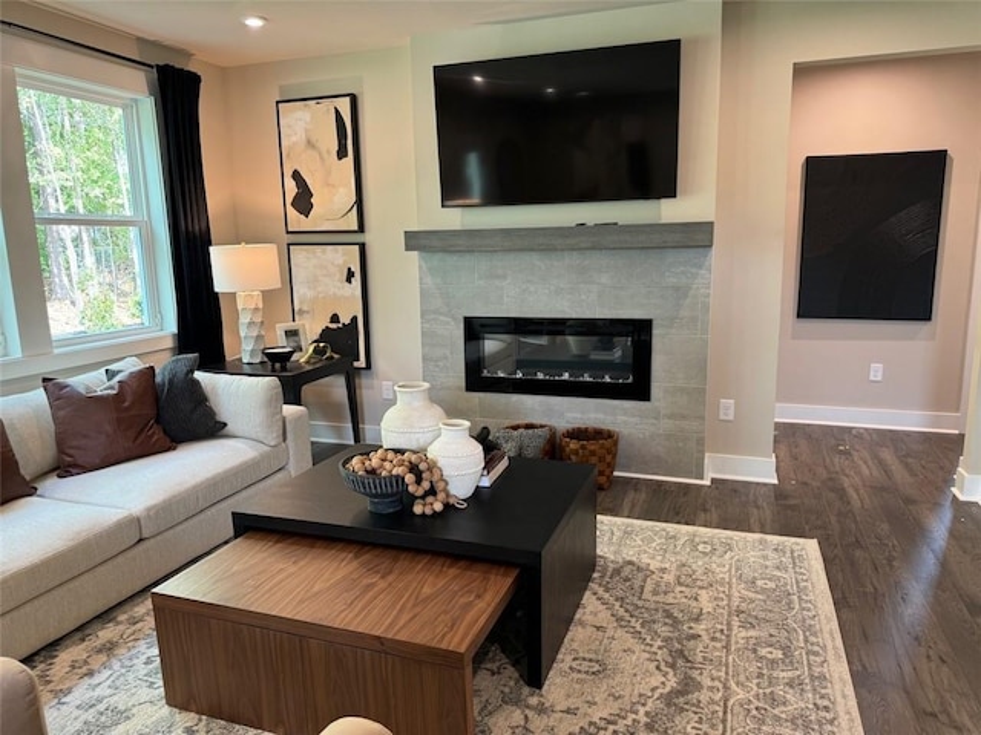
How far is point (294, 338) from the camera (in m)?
4.15
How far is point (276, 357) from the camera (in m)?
3.86
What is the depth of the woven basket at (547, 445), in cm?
368.9
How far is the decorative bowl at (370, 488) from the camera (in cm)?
208.0
